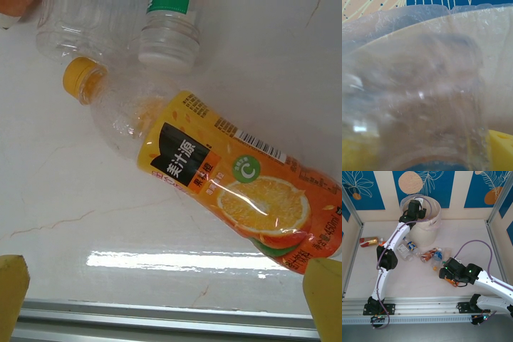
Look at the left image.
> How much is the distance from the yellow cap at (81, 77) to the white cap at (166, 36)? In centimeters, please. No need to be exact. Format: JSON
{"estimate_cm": 6}
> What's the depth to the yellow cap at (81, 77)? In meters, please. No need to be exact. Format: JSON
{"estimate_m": 0.19}
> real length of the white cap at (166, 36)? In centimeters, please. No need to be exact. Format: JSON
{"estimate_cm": 4}
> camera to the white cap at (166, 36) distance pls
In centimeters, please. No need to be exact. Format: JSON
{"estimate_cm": 18}
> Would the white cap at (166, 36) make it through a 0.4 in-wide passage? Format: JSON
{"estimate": false}
